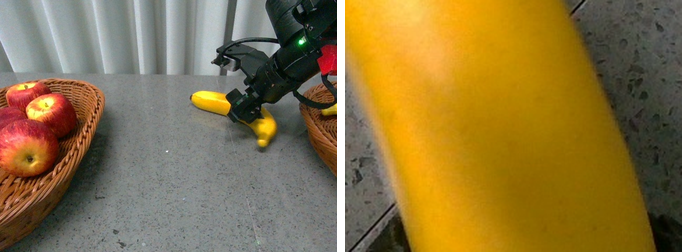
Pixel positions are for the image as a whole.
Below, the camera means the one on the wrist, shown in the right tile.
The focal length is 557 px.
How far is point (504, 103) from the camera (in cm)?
7.6
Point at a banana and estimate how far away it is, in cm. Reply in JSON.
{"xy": [477, 154], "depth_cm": 7.5}
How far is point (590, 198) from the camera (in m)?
0.08
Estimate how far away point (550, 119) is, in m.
0.08
